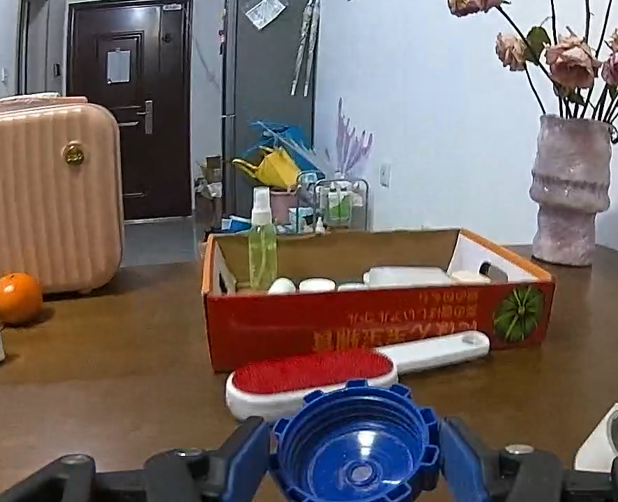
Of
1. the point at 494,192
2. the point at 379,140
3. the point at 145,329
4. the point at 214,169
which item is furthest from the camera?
the point at 214,169

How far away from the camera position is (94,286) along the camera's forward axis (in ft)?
2.05

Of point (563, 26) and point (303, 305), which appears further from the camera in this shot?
point (563, 26)

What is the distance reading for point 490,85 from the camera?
1353mm

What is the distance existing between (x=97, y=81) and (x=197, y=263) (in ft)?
14.48

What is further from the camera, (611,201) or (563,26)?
(563,26)

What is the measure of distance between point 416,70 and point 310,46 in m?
1.51

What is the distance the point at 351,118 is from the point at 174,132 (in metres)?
2.69

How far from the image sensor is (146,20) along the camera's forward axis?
14.462 ft

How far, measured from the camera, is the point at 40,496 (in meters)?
0.08

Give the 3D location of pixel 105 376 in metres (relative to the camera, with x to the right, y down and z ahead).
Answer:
(-0.180, 0.106, 0.424)

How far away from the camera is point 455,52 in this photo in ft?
4.99

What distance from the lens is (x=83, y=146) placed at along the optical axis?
0.57 m

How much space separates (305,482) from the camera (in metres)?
0.14

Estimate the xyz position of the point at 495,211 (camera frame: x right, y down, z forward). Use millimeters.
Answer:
(512, -115, 1377)

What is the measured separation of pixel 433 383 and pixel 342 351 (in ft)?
0.27

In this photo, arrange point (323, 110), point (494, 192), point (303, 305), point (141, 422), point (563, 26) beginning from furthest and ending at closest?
point (323, 110)
point (494, 192)
point (563, 26)
point (303, 305)
point (141, 422)

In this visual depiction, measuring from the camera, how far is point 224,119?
320.2 cm

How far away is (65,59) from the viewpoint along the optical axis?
169.10 inches

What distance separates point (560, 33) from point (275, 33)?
7.693ft

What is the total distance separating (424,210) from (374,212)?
49.2 cm

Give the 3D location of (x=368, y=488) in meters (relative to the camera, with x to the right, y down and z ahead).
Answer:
(0.016, 0.065, 0.132)

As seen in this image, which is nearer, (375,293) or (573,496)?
(573,496)
